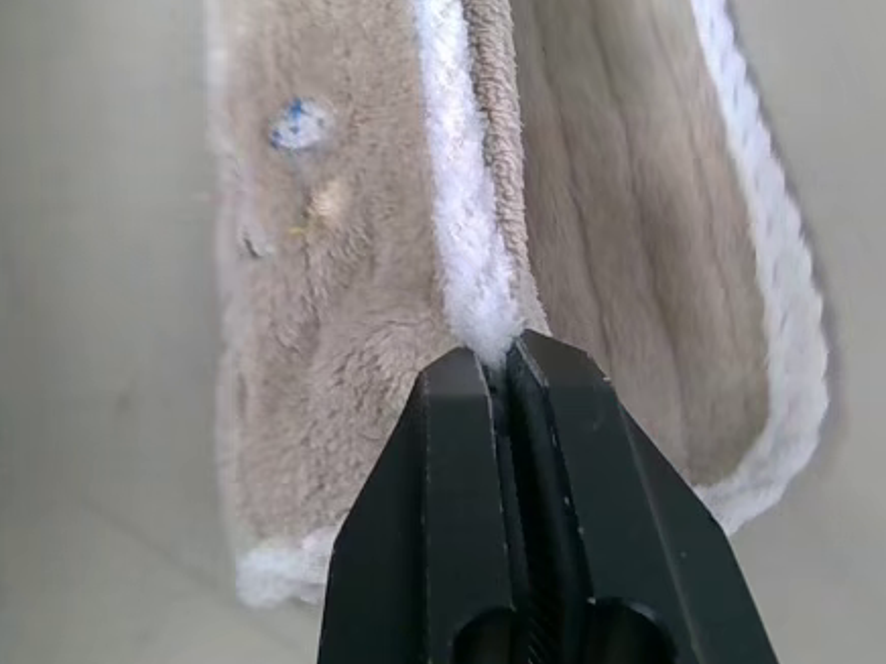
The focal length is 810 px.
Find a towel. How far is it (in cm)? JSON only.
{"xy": [486, 126], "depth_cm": 9.9}
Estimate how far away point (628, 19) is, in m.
0.165
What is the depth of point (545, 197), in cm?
15.2
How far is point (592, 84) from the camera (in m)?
0.161
